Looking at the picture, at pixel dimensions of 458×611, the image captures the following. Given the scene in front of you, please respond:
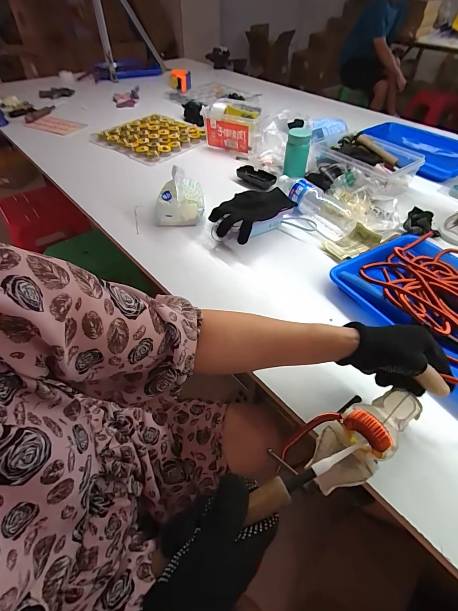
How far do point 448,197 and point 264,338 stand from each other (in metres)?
0.782

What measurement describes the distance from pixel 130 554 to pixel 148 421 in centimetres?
18.2

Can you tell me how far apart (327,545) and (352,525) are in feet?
0.239

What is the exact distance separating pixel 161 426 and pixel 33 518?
275 millimetres

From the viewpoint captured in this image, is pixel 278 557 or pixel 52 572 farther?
pixel 278 557

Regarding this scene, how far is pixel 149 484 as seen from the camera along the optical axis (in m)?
0.474

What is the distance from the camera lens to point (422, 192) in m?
0.823

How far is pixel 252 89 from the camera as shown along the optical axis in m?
1.408

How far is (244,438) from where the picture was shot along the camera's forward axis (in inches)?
18.76

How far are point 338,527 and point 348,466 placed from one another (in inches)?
23.76

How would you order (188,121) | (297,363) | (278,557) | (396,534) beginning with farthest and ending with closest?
(188,121), (278,557), (396,534), (297,363)

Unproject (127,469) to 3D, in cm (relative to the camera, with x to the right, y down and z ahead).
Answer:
(-13.9, 22.4, 41.6)

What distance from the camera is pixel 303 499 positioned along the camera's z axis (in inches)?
31.28

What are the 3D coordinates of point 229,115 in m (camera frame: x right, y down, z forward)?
(-0.001, -0.562, 0.891)

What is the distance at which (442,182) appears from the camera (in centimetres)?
85.6

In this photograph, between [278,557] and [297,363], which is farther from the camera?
[278,557]

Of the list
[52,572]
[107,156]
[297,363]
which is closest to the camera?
[52,572]

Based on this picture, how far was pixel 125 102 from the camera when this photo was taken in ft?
4.004

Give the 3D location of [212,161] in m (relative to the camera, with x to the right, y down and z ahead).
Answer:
(-0.050, -0.424, 0.891)

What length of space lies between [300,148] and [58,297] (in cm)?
69.6

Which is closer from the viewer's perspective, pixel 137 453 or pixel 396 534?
pixel 137 453

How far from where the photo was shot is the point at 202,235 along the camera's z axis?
65.1 centimetres

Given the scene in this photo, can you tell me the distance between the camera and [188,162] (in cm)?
90.3
